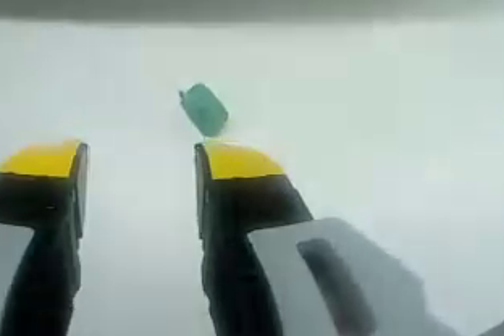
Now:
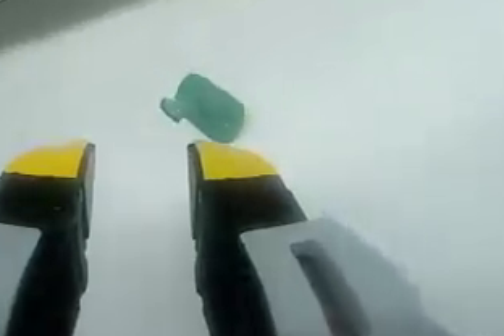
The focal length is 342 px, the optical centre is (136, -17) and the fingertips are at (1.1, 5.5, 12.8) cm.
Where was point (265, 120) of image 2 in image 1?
[258, 135]
